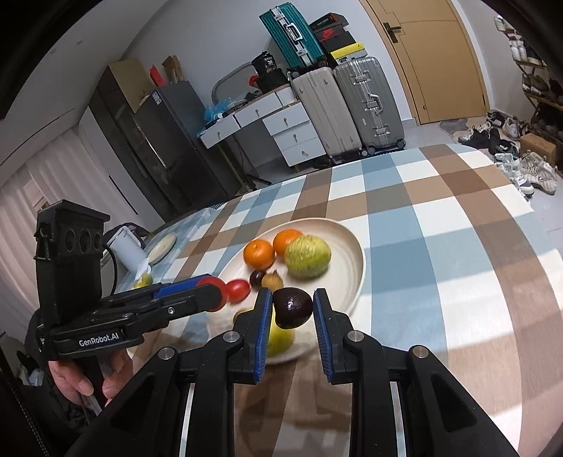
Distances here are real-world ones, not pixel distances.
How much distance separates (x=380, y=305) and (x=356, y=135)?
185.1 centimetres

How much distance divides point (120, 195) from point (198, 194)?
1.802 meters

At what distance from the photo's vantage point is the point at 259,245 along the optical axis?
0.291 metres

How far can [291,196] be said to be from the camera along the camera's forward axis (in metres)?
0.458

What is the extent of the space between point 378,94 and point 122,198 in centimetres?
389.2

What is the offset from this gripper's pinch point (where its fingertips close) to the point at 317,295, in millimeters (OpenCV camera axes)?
(12, -9, -19)

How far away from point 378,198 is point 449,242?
0.471ft

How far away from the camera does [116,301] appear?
135 millimetres

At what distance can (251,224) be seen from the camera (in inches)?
17.49

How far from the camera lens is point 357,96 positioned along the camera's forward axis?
1408mm

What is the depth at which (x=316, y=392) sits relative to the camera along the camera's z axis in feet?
0.499

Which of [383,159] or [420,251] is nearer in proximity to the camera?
[420,251]

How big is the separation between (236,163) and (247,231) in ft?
7.263

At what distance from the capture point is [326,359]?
2.88 inches

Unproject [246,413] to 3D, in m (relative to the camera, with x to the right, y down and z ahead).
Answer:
(-0.043, 0.164, 0.156)

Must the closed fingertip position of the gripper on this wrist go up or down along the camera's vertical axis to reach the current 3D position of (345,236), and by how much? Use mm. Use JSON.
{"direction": "up", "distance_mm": 44}

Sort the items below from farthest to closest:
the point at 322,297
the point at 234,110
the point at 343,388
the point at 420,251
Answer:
the point at 234,110 → the point at 420,251 → the point at 343,388 → the point at 322,297

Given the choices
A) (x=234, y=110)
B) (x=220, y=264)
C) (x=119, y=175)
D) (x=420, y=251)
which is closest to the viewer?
(x=420, y=251)

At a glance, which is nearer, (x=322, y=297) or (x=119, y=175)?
(x=322, y=297)

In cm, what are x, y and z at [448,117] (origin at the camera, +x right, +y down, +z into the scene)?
(191.0, -152.9, 177.9)

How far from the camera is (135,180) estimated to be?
2.599 m

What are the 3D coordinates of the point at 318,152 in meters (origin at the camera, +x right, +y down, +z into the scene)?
(0.245, -0.831, 1.858)

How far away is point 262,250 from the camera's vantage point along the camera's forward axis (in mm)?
288

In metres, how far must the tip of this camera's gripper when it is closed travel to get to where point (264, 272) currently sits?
0.145

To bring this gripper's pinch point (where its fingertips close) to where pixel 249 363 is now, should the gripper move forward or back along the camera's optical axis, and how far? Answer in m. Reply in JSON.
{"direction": "back", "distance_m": 0.062}

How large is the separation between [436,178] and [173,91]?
8.593 feet

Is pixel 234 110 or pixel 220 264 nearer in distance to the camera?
pixel 220 264
